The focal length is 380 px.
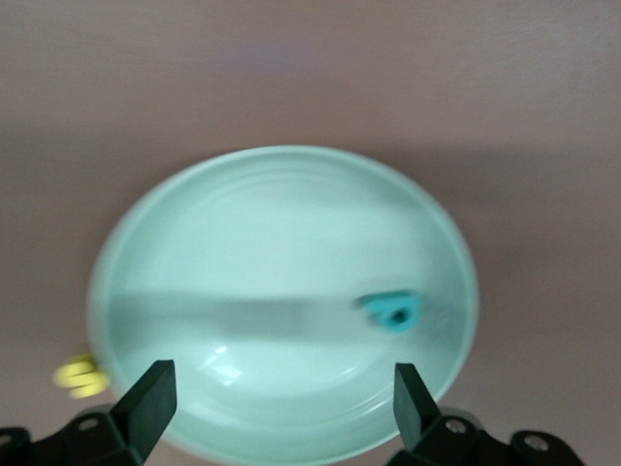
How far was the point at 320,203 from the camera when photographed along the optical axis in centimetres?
19.1

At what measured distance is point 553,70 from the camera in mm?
182

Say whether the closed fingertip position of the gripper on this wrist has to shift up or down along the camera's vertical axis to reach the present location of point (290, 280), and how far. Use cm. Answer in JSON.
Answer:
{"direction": "up", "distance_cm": 3.5}

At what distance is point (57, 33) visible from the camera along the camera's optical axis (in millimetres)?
165

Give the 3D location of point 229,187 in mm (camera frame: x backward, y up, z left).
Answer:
(-185, 23, 41)

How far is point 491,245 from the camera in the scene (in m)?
0.21

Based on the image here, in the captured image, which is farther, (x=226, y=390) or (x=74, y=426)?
(x=226, y=390)

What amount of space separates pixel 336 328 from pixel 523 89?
0.520 ft

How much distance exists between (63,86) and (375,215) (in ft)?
0.53

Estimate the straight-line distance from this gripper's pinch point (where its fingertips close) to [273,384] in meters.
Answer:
0.07

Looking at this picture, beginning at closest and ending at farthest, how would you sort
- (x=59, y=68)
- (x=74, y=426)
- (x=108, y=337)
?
1. (x=74, y=426)
2. (x=59, y=68)
3. (x=108, y=337)

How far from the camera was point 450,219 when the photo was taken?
0.20 meters

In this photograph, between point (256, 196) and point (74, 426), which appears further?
point (256, 196)

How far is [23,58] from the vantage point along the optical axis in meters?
0.17

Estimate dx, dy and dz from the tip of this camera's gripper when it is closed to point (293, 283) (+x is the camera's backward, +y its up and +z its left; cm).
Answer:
(-4.2, 3.3, 0.0)

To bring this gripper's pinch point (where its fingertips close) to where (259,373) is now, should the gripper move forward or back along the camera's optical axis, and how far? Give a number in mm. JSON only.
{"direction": "forward", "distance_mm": 60}

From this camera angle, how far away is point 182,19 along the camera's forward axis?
16.6 centimetres

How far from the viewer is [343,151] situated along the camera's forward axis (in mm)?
190

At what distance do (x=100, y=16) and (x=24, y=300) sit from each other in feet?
0.51

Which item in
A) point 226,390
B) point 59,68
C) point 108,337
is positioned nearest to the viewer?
point 59,68

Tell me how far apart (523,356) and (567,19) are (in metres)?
0.19

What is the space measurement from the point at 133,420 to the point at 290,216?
0.11 m

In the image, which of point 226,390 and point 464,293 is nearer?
point 464,293

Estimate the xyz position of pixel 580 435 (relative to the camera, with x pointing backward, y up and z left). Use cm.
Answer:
(-26.3, -14.2, -18.9)

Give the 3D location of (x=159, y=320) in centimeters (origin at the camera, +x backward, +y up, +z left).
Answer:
(-20.8, -4.8, 8.5)

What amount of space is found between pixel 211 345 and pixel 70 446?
0.390 feet

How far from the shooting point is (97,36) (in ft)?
0.55
